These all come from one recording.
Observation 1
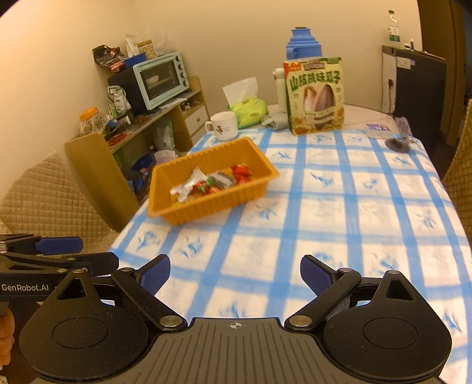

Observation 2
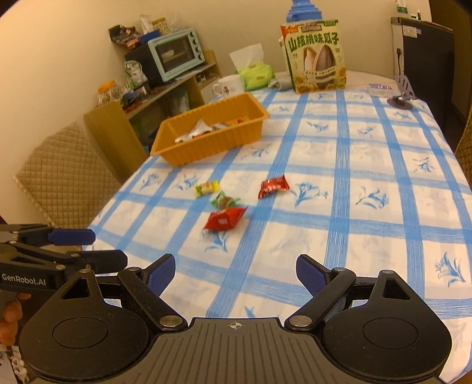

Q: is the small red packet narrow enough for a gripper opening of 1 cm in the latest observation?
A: No
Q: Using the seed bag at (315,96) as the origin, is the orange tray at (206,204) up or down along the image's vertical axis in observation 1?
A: down
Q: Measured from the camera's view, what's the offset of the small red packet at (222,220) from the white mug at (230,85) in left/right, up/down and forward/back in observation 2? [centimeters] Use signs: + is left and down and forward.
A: [0.1, 43.7, -37.0]
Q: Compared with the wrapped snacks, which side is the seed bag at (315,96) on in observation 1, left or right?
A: right
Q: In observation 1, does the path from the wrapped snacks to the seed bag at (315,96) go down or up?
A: up
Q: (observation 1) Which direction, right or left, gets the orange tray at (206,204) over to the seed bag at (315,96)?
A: right
